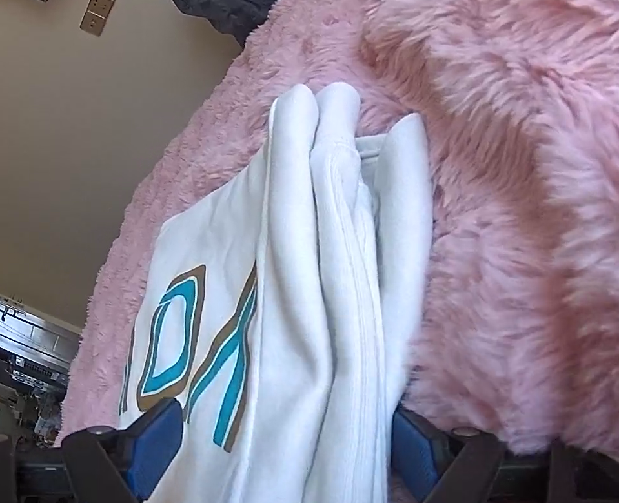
Q1. Please determine how far apart point (537, 401) and the pink fluffy blanket @ (599, 140) are.
A1. A string stretched from point (537, 401) to the pink fluffy blanket @ (599, 140) would measure 2.4 inches.

Q2. Would you say the pink fluffy blanket @ (599, 140) or point (142, 10) is farther from the camera?
A2. Between point (142, 10) and the pink fluffy blanket @ (599, 140), the one that lies farther from the camera is point (142, 10).

Q3. I'm wondering how far point (538, 425) is from point (170, 123).
A3. Between point (170, 123) and point (538, 425), the distance is 74.5 inches.

Q4. Compute the depth of point (537, 401) in camera coordinates.
A4. The range from the camera to point (537, 401) is 3.6 inches.

Q5. Please determine how far apart point (95, 59) and point (88, 245) are.
A5. The real-world distance between point (95, 59) and point (88, 245) is approximately 42.2 inches.

Q6. Camera-to-point (538, 425) range?
A6. The estimated depth of point (538, 425) from the camera is 3.4 inches.

Q7. Can you tell how far point (170, 123) is from the camera?
A7. In camera coordinates, point (170, 123) has a depth of 70.8 inches.

